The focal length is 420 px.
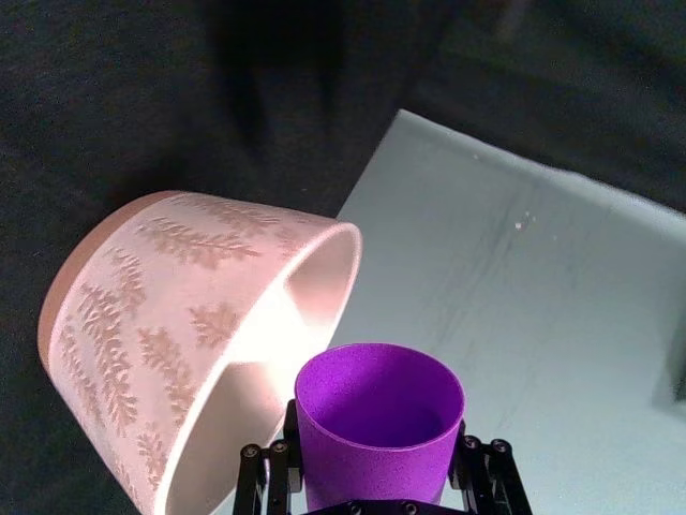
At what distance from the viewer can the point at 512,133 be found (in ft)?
2.201

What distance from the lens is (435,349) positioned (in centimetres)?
65.0

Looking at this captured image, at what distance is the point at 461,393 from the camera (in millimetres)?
135

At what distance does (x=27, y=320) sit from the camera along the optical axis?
0.144 metres

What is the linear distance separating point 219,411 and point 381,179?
59.1 centimetres

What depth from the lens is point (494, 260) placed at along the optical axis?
0.681 metres

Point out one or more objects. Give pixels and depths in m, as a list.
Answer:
- wide cream bowl [140,311]: 0.123 m
- small purple plastic tumbler [375,428]: 0.161 m

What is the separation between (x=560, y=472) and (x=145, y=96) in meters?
0.675

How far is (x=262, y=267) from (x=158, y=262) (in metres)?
0.035

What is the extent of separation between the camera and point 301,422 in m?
0.127

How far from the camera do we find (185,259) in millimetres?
132

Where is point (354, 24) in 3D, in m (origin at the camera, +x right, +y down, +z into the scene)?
(0.007, -0.144, 0.258)

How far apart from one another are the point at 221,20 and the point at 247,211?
7.5 centimetres

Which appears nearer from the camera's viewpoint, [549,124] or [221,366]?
[221,366]

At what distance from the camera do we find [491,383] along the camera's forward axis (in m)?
0.626

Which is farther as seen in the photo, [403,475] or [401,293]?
[401,293]

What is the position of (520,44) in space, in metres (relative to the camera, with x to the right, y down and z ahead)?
(0.263, -0.316, 0.618)

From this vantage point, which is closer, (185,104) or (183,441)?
(183,441)
